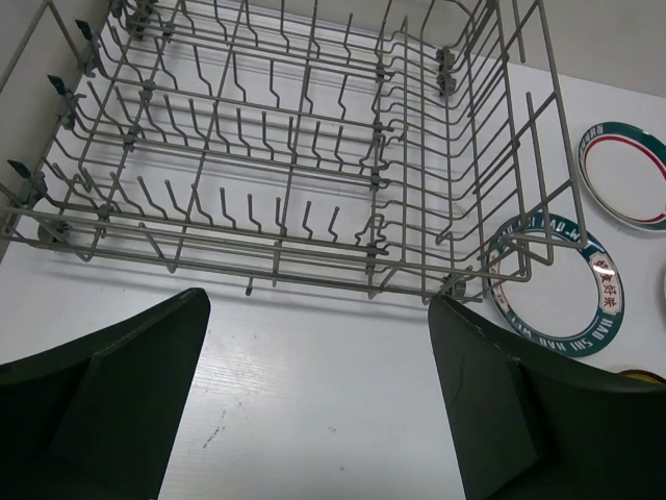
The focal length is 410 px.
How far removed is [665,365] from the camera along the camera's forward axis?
54.0cm

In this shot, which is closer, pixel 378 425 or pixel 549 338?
pixel 378 425

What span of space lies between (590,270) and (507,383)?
1.911 ft

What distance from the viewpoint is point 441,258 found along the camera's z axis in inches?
21.21

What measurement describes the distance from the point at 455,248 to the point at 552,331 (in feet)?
0.532

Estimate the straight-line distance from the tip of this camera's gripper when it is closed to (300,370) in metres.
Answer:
0.333

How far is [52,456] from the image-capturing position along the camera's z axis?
7.0 centimetres

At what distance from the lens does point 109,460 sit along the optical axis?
87mm

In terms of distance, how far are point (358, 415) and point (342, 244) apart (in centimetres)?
19.8

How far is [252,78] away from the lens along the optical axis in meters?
0.580

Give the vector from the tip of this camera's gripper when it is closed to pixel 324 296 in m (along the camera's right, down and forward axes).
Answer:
(-0.005, 0.035, 0.347)

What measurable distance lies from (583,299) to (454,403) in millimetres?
528

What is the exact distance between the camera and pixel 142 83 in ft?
1.687

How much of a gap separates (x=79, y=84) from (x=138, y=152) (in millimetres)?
107

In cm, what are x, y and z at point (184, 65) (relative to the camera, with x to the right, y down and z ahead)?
(-20.8, -26.3, 56.7)

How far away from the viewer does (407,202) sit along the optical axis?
546 millimetres

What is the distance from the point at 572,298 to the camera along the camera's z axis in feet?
1.795

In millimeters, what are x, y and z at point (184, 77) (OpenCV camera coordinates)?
(-205, -242, 560)

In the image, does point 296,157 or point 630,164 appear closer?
point 296,157

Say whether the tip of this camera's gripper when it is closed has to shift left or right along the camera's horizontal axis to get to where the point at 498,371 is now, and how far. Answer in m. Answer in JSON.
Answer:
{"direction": "right", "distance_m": 0.041}

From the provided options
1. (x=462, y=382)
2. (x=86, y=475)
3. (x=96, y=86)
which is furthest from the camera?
(x=96, y=86)

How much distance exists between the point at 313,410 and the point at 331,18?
570 mm

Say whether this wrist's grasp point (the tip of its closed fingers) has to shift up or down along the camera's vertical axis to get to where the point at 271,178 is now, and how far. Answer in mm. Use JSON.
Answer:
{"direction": "up", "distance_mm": 114}

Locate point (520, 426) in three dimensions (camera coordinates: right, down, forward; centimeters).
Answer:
(3.5, 3.2, 7.6)

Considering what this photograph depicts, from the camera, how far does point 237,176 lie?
52.4cm

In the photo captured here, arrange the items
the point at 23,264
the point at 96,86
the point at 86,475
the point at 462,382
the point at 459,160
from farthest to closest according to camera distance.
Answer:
the point at 459,160
the point at 96,86
the point at 23,264
the point at 462,382
the point at 86,475

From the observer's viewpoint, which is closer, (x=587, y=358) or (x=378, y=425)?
(x=378, y=425)
